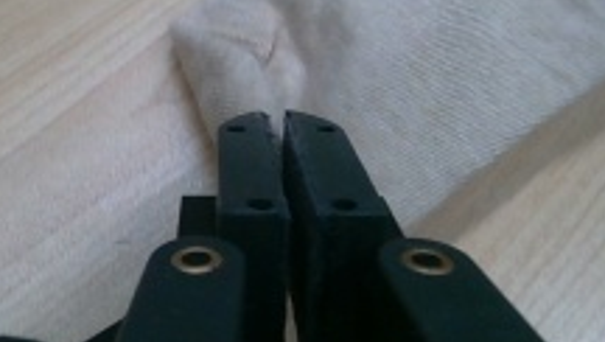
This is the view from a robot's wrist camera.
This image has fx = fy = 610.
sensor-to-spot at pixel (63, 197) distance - 11.8 cm
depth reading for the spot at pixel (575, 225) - 13.8 cm
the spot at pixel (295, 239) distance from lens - 8.7 cm
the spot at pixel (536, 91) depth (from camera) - 11.9 cm
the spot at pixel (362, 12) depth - 11.7 cm
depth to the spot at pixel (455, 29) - 12.1 cm
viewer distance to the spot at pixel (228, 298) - 6.5 cm
